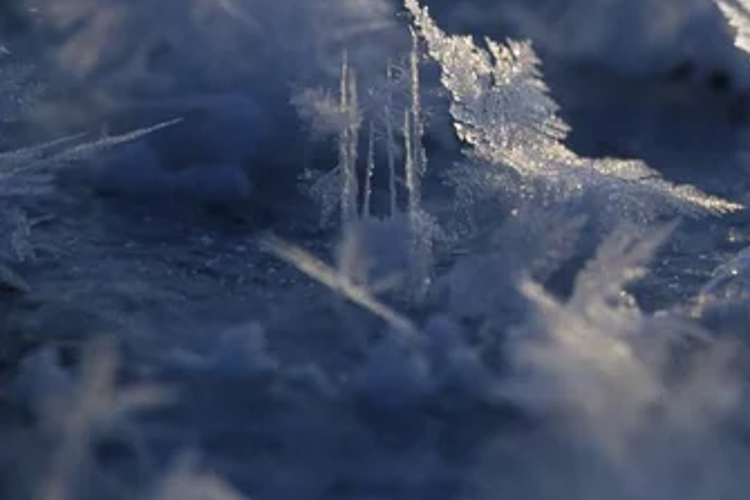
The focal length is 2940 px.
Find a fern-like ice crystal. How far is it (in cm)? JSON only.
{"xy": [536, 124], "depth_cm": 13.1}
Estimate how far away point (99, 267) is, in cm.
13.2
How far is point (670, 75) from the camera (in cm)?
15.7
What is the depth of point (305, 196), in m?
0.14
